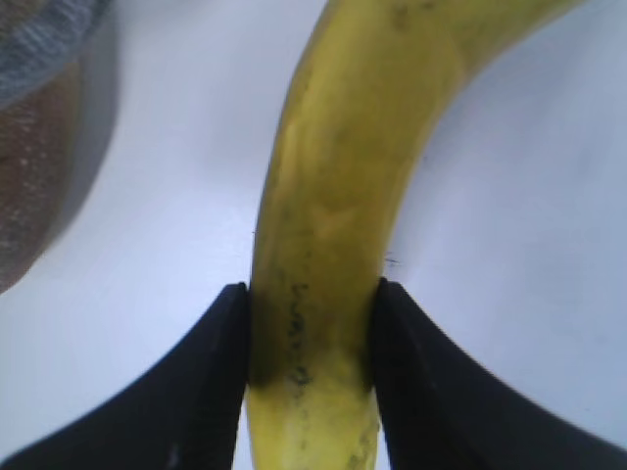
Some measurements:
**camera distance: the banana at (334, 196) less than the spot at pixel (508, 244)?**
Yes.

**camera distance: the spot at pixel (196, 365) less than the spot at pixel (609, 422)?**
Yes.

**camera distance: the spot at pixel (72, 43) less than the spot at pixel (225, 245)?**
Yes.

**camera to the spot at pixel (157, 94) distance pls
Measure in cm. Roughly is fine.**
About 18 cm from the camera.

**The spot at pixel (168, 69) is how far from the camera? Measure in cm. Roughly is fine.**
Its depth is about 18 cm.

